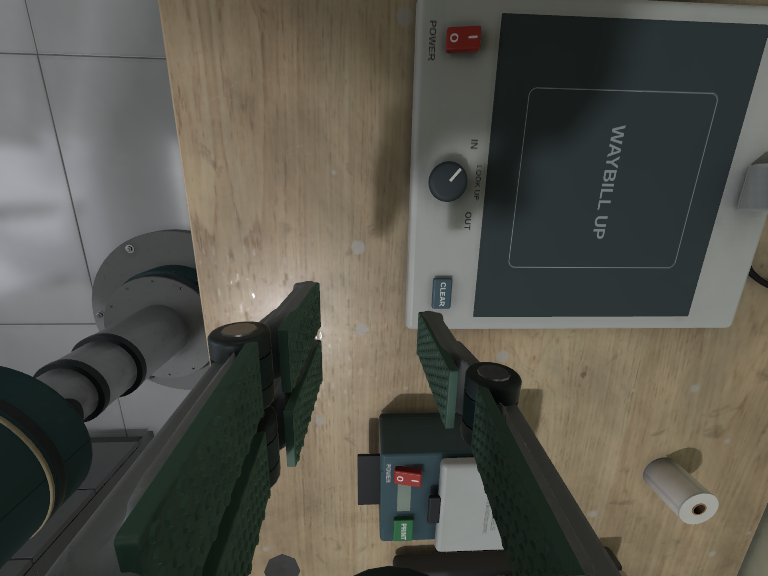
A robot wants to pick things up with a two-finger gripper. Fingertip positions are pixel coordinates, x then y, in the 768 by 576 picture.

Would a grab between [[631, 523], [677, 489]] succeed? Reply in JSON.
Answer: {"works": false, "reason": "finger_hits_object"}

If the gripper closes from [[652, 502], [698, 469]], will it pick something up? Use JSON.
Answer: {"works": true}

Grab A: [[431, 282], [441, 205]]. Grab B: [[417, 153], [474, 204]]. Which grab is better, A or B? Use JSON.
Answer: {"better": "B", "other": "finger_hits_object"}

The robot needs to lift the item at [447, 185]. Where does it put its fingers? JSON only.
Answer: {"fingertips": [[443, 149], [444, 214]]}

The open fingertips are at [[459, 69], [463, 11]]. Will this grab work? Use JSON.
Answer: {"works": true}

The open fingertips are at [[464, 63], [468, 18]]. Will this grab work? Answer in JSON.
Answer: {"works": true}

